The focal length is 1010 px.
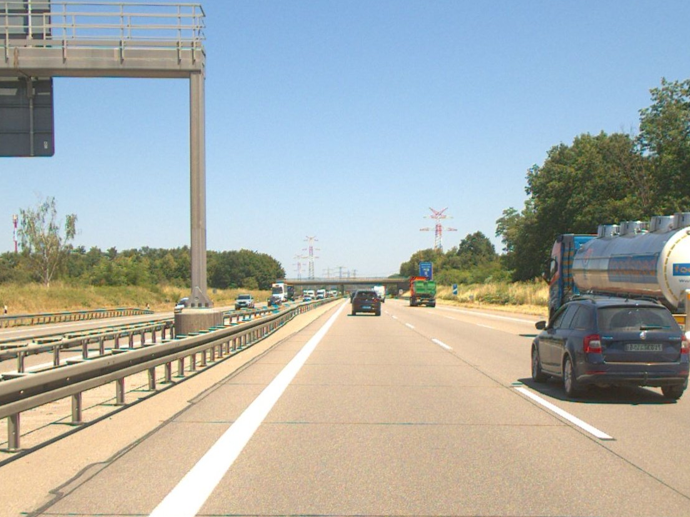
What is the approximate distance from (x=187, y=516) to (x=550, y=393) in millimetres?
9713

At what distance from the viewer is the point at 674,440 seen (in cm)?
1058

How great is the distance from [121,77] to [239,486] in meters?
21.5

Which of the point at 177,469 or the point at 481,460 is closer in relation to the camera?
the point at 177,469

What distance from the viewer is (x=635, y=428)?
11712 mm

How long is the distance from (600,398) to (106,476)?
7.36 m

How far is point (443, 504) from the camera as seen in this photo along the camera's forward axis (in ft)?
24.0

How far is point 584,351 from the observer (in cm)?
1374

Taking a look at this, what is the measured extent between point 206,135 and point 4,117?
18.5 feet

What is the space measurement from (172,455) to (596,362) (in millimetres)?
6748

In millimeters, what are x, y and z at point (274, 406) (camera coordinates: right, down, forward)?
(-940, 1897, 13611)

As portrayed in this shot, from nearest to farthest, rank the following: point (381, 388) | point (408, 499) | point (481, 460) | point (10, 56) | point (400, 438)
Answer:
point (408, 499)
point (481, 460)
point (400, 438)
point (381, 388)
point (10, 56)

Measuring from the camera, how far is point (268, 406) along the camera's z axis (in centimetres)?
1362

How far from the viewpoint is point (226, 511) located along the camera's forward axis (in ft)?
23.1

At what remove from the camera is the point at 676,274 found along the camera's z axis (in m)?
24.5

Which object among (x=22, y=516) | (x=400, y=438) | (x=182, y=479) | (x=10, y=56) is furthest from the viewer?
(x=10, y=56)

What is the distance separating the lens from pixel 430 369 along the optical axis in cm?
2018

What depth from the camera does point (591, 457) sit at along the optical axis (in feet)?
30.9

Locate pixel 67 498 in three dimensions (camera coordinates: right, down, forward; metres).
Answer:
(-2.04, 1.69, 7.46)

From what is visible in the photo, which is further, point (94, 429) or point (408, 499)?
point (94, 429)

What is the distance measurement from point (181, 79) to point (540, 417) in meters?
18.0

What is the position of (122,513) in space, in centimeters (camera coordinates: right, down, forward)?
(-152, 167, 696)

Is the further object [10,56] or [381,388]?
[10,56]
